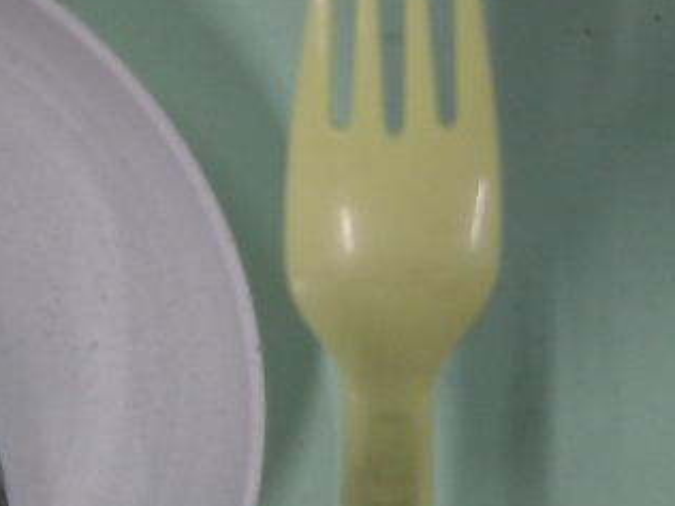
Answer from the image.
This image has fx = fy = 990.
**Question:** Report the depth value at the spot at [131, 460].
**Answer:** Approx. 21.6 centimetres

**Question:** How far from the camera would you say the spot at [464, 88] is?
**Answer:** Approx. 15.2 centimetres

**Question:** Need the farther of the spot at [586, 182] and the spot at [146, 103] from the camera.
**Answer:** The spot at [586, 182]

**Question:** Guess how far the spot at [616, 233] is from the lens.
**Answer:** Approx. 22.0 centimetres

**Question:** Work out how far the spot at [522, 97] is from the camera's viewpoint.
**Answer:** Approx. 21.2 centimetres

